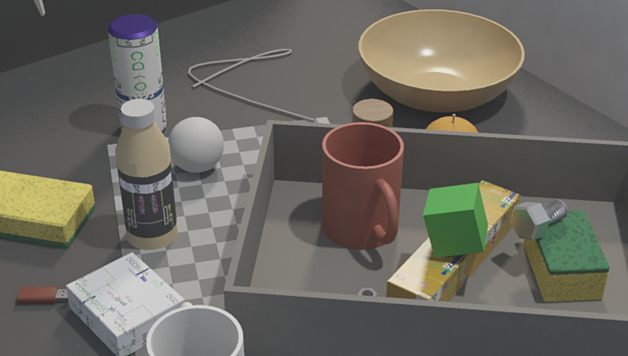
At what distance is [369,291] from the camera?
3.104ft

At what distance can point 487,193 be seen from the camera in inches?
40.11

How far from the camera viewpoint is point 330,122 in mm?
1194

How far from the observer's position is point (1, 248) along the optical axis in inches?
39.83

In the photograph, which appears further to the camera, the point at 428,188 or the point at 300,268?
the point at 428,188

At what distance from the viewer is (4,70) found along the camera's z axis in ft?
4.373

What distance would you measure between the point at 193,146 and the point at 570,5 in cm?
57.5

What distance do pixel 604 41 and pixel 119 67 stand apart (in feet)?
2.057

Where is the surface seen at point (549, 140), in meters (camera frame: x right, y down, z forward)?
(0.237, -0.038, 1.031)

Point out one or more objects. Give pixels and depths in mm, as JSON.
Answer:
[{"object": "sponge", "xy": [569, 260], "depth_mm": 932}]

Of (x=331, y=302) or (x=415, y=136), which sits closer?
(x=331, y=302)

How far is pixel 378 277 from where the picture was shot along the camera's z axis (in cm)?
97.3

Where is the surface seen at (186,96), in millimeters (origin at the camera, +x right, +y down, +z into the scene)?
(-154, -98, 1239)

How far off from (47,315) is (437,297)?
0.355m

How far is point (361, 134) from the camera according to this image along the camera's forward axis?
1.013 meters

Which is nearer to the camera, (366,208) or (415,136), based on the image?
(366,208)

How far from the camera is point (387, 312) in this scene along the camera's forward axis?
847 mm

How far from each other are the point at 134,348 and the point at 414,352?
0.798ft
